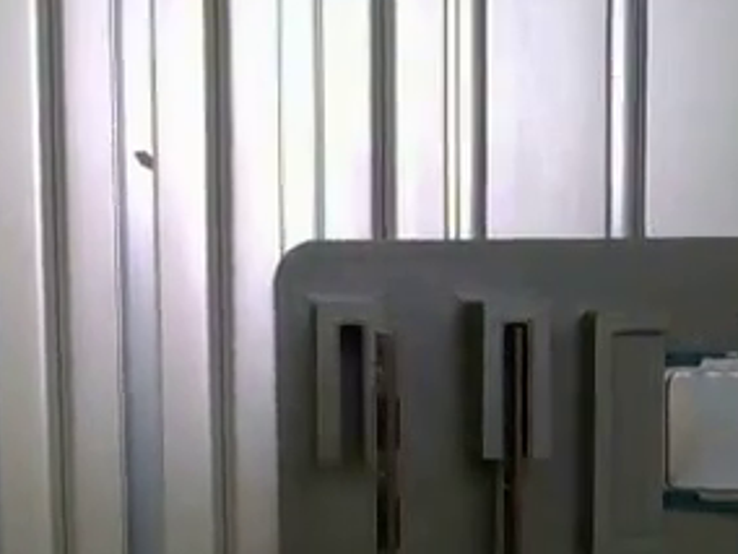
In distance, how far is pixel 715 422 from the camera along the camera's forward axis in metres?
0.241

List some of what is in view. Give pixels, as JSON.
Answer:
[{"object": "ram", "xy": [385, 513]}]

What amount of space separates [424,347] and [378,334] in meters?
0.013

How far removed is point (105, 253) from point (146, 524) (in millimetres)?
66

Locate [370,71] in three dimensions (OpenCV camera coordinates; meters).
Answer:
(0.000, -0.048, 0.253)

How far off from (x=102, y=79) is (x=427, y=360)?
10.2cm

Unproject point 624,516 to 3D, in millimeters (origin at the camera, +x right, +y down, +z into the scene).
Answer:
(59, 56, 237)

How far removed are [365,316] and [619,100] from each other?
0.276ft

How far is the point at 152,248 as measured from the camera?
0.811 ft

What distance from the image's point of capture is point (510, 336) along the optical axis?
227 mm

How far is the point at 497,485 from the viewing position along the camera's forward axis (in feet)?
0.781

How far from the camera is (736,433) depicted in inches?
9.45

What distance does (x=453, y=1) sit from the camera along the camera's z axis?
256mm

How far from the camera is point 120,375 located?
9.64 inches

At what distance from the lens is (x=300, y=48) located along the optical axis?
0.252 metres
